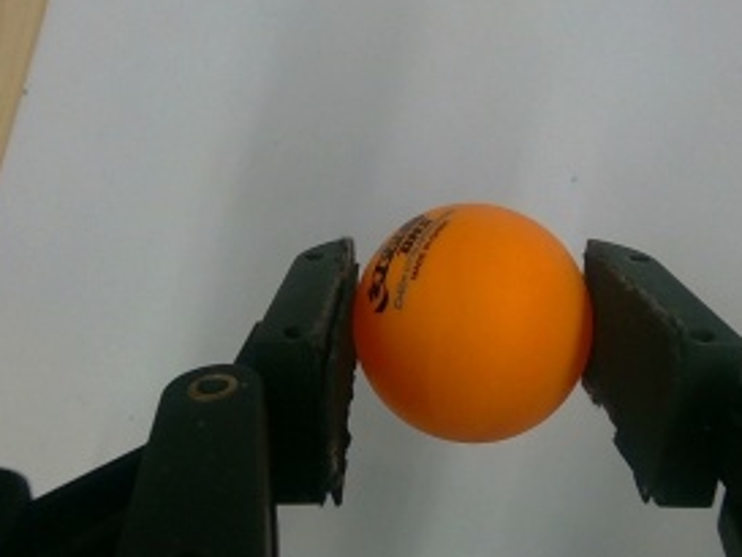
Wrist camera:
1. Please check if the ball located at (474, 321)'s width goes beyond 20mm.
Yes.
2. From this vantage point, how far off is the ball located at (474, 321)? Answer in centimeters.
Around 7.5cm.
